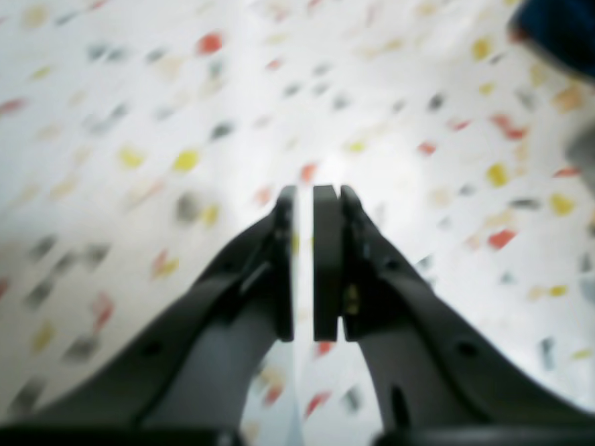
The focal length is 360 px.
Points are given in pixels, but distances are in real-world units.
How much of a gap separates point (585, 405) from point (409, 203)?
0.125 meters

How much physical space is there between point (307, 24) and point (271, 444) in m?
0.203

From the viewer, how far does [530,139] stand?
189mm

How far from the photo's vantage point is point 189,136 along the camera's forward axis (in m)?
0.176

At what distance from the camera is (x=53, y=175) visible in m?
0.168

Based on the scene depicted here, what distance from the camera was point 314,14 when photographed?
0.196 metres

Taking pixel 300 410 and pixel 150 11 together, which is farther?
pixel 150 11

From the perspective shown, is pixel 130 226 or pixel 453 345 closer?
pixel 453 345

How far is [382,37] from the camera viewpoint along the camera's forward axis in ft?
0.643

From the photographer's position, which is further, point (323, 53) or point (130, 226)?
point (323, 53)

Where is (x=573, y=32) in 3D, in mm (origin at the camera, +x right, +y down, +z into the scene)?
(153, -106, 195)

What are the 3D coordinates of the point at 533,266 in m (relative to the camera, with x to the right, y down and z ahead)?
(0.117, 0.022, 0.174)

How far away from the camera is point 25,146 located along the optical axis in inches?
6.68

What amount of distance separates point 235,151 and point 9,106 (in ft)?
0.344

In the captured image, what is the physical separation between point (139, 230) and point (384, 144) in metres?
0.124

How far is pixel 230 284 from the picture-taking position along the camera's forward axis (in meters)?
0.077

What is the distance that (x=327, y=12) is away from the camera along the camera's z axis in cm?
19.7

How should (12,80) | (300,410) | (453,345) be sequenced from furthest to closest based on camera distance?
(12,80), (300,410), (453,345)

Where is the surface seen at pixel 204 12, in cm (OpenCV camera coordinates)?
(-4.8, -10.8, 19.1)

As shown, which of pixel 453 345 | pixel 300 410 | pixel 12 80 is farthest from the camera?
pixel 12 80

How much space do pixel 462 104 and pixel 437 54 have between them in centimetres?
3.1

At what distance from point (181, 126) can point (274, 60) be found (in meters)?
0.058

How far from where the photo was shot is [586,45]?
0.194m
